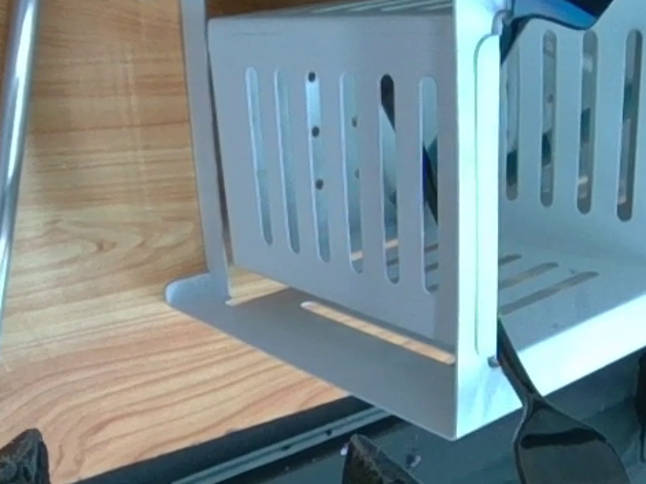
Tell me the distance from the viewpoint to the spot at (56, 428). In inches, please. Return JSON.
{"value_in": 11.2}
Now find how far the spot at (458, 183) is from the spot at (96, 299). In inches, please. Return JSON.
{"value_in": 5.6}
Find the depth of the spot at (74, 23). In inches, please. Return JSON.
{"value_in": 10.3}
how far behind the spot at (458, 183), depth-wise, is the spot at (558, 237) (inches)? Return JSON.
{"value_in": 3.5}
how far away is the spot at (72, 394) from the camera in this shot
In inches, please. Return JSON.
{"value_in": 11.2}
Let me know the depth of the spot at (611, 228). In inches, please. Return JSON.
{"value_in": 10.4}
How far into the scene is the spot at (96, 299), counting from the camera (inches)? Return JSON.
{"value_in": 11.2}
